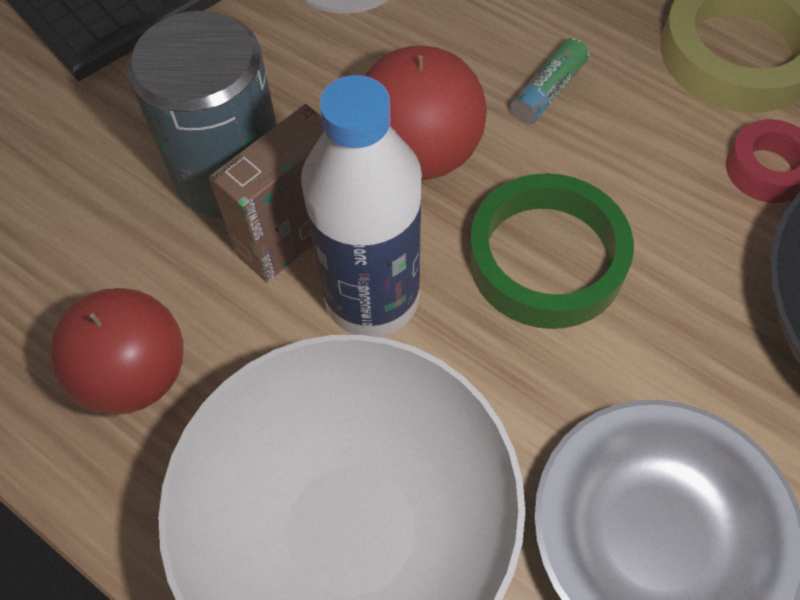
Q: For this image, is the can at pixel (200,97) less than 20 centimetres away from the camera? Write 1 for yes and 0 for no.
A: 0
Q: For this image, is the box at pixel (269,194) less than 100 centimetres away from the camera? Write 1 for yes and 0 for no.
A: 1
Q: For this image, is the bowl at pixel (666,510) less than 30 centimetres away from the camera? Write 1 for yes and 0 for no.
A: 0
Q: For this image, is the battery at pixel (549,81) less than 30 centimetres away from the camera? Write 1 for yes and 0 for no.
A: 0
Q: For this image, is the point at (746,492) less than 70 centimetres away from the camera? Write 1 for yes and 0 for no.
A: 1
